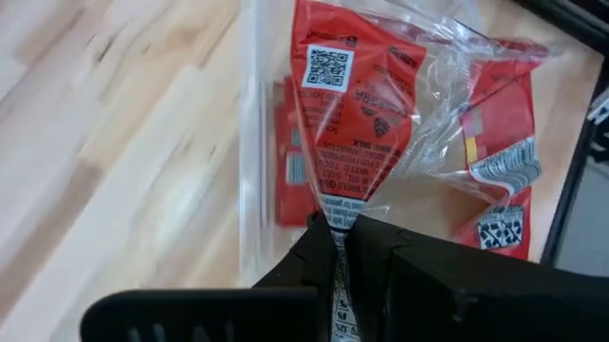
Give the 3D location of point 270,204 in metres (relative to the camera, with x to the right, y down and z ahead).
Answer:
(-0.042, 0.036, 0.358)

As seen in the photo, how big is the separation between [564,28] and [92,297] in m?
0.756

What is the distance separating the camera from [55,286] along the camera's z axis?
32.0cm

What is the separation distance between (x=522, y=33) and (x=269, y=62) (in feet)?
1.348

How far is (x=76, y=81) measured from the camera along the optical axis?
0.371 metres

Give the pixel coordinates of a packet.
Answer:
[354, 104]

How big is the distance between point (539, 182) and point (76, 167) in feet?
1.972

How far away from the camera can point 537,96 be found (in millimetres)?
467

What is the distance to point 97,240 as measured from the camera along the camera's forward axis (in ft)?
1.104

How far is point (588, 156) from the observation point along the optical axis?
453 millimetres

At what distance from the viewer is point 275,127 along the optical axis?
0.373m

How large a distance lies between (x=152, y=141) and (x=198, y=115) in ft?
0.205

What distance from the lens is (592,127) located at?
0.461 metres

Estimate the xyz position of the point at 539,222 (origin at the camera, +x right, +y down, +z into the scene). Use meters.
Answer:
(0.320, 0.068, 0.420)

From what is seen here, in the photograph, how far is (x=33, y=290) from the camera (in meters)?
0.317
